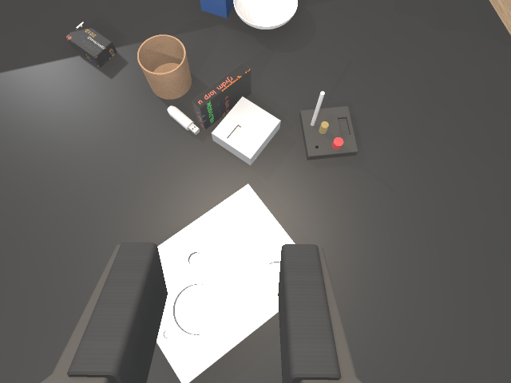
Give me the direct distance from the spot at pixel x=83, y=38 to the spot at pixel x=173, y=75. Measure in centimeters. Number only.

15.1

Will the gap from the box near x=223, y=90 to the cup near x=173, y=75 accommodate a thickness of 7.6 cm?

No.

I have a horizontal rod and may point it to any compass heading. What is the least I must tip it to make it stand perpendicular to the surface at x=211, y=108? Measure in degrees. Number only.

0

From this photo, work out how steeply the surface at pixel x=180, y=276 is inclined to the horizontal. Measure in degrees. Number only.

0

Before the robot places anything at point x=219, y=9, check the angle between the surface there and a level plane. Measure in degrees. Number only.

90

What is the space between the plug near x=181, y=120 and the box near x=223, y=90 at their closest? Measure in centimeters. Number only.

0.5

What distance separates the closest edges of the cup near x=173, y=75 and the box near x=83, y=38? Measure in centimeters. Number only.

6.1

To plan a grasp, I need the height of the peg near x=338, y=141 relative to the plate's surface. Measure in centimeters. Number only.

1.0

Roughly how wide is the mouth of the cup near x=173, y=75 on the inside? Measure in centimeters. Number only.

5.3

